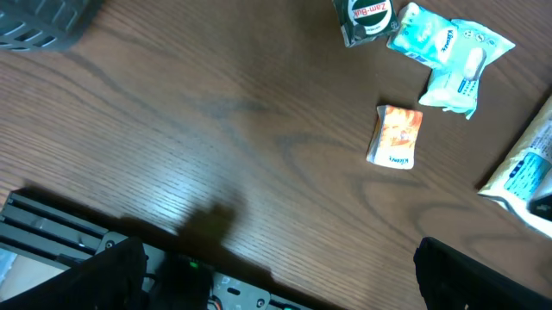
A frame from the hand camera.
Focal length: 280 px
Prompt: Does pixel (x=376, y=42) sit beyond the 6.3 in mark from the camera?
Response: Yes.

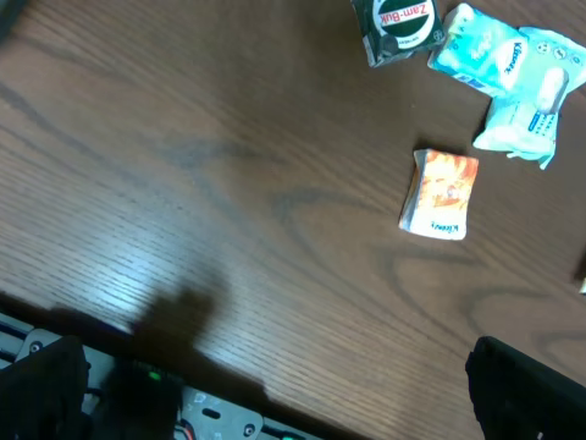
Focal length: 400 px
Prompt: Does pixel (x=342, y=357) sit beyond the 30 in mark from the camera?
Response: No.

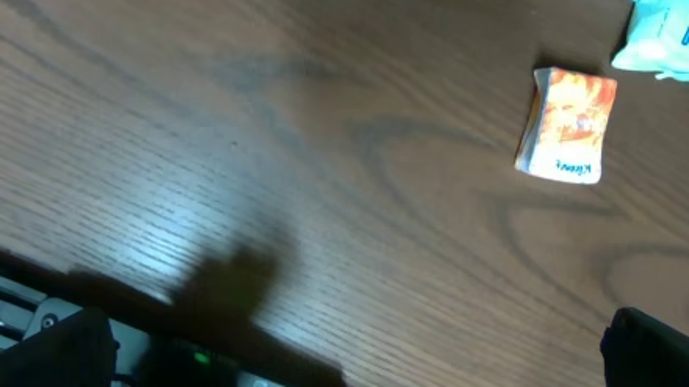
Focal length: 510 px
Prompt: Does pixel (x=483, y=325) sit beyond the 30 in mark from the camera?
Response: No.

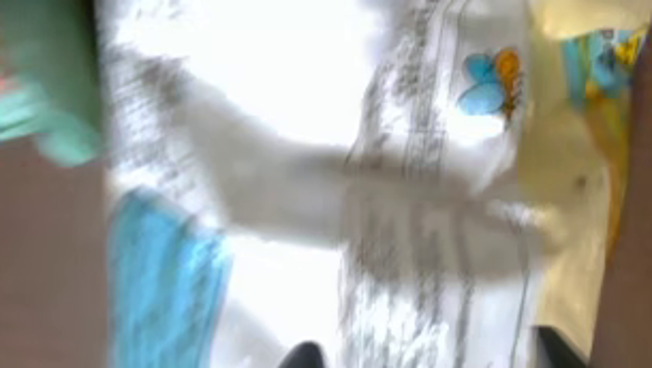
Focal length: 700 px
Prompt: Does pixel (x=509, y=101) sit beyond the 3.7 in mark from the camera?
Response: Yes.

